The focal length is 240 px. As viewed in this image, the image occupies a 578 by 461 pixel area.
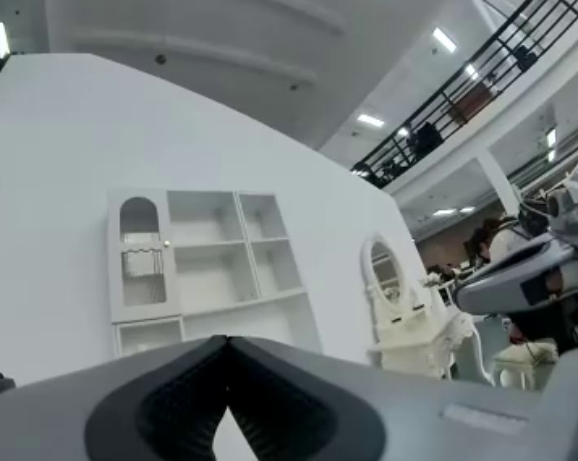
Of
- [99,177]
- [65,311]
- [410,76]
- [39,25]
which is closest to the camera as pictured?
[65,311]

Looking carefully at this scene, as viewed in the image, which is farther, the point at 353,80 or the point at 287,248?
the point at 353,80

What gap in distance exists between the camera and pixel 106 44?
2.60 meters

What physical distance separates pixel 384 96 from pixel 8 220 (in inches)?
238.08

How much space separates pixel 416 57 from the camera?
4090 millimetres

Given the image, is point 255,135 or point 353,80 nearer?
point 255,135

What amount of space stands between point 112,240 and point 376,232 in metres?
2.08

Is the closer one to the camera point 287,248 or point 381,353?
point 287,248

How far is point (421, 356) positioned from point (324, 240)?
1.02 meters

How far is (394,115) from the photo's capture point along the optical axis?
540.5cm

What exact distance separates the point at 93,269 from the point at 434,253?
25.506ft

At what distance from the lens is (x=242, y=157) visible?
1796 mm

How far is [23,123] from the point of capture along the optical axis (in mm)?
906

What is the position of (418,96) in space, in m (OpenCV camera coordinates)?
(3.014, -2.906, 4.992)

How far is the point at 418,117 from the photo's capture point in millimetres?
4441

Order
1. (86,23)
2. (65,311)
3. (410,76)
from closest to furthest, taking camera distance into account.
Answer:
(65,311) < (86,23) < (410,76)

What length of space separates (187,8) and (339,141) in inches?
161.20

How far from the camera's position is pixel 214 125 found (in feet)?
5.89

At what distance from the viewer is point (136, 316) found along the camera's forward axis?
797mm

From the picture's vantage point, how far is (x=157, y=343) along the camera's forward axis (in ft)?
3.29

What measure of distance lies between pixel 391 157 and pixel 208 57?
3.95 m

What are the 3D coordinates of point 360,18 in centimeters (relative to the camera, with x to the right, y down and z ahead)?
(150.8, -376.5, 365.8)

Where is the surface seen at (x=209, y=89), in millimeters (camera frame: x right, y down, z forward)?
(-1446, -2803, 4205)
